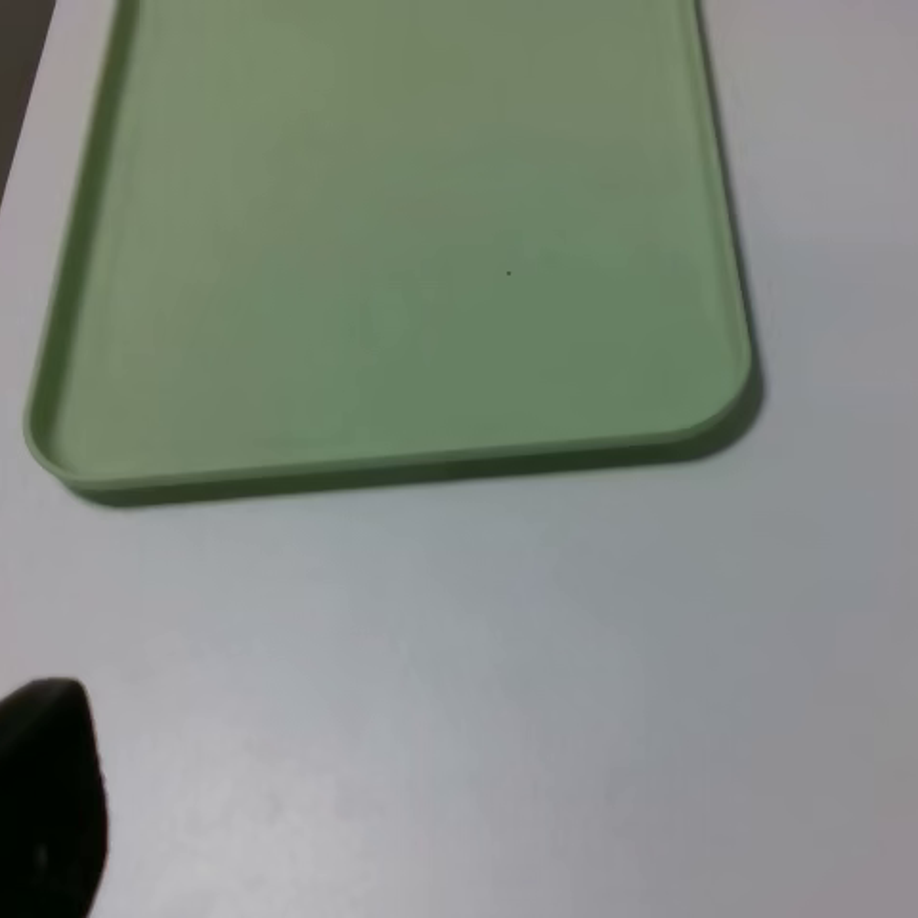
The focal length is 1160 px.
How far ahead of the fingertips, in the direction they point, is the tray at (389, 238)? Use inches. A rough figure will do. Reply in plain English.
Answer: The approach-axis offset between the TCP and the tray is 14 inches.
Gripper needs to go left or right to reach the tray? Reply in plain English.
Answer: With respect to the fingers, the tray is located on the left.
